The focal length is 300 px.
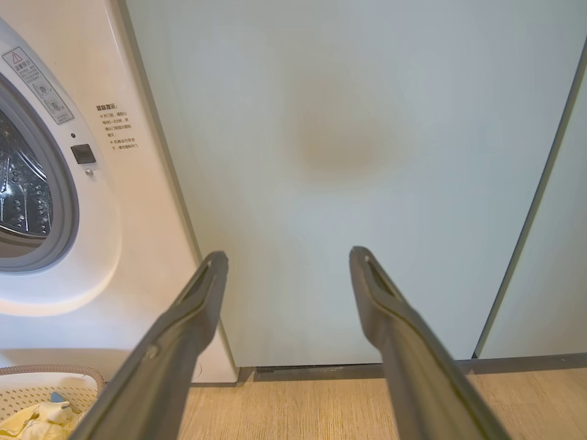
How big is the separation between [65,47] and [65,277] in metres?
0.34

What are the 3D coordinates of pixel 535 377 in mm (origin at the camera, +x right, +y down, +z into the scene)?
(456, 296, 550)

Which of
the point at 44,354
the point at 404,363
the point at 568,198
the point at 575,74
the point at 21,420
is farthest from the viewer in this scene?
the point at 44,354

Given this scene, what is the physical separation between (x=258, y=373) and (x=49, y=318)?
38.3cm

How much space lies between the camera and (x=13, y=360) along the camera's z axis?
551 mm

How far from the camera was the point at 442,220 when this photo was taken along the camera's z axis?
363 millimetres

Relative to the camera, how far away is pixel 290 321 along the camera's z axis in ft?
1.52

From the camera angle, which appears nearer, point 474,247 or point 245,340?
point 474,247

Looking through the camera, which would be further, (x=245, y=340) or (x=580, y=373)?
(x=580, y=373)

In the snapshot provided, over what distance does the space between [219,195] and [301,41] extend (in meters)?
0.18

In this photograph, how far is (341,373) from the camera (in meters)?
0.59

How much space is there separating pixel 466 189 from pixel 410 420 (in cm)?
33.7

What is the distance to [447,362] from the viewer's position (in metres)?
0.07

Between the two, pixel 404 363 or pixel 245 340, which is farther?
pixel 245 340

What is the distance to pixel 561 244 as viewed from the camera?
37.9 centimetres

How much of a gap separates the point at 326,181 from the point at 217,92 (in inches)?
5.70

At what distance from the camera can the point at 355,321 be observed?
1.511 feet

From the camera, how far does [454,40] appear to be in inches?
10.40

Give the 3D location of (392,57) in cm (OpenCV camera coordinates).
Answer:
(9.1, -14.9, 27.2)

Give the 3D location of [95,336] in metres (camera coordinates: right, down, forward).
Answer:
(-0.336, 0.198, 0.495)

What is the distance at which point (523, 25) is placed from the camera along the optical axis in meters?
0.26

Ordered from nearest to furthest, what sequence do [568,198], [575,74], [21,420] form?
[575,74] < [568,198] < [21,420]

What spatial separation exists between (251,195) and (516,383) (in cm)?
60.4
